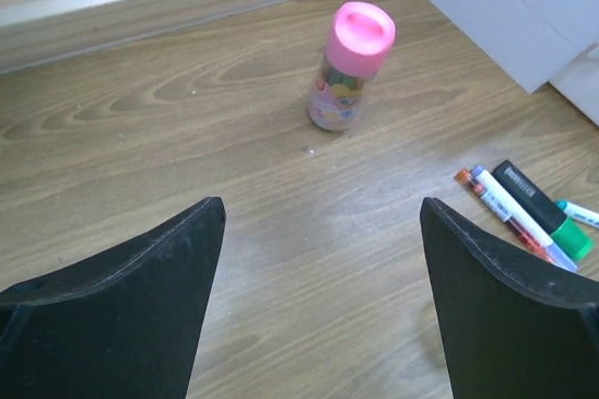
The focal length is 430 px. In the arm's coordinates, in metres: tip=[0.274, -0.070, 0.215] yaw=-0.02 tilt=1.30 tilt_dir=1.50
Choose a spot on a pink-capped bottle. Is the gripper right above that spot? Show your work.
Pink-capped bottle: at (362, 34)
Going straight down, the gripper lands at: (280, 283)
Gap right in the picture ≈ 0.035 m
Gap up in the picture ≈ 0.138 m
Picture right, in the arm's axes = (cos(yaw), sin(yaw)) = (cos(-0.02), sin(-0.02)) = (1.000, -0.020)
Picture up, in the arm's axes = (-sin(yaw), cos(yaw)) = (0.020, 1.000)
Move = gap right × picture right + gap up × picture up = 0.035 × (1.000, -0.020) + 0.138 × (0.020, 1.000) = (0.038, 0.137) m
Goal = tip + move = (0.274, -0.070) + (0.038, 0.137) = (0.312, 0.067) m
Length of the move = √(0.038² + 0.137²) = 0.142 m
Lined up (within 0.02 m)? 0.142 ≥ 0.02, so no
